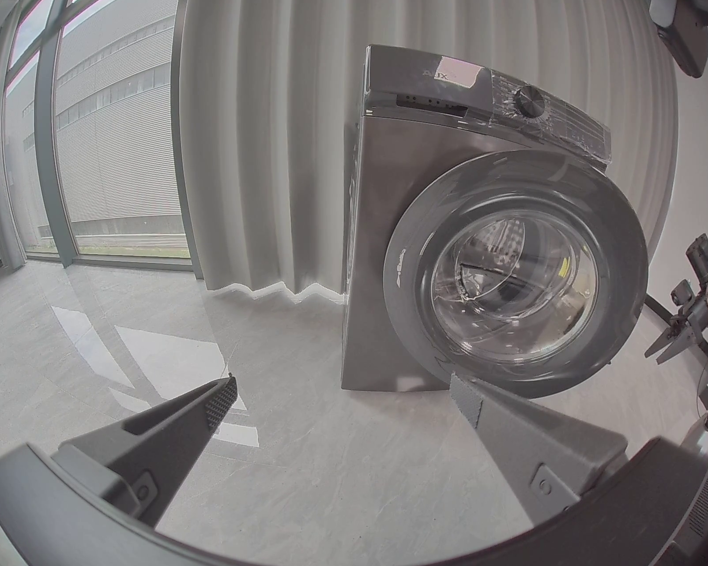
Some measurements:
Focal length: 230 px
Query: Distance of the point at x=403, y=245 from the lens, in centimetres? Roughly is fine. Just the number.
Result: 40
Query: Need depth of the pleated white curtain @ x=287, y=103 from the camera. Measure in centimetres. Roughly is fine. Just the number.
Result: 66
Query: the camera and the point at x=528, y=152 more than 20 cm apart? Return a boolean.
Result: true
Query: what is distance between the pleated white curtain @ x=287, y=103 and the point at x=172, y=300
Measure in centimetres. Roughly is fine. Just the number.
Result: 104
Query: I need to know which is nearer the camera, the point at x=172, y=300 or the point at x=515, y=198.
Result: point at x=515, y=198
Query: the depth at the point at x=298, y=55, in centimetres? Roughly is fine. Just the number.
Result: 57
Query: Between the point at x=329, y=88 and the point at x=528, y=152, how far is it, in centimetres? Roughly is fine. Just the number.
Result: 70
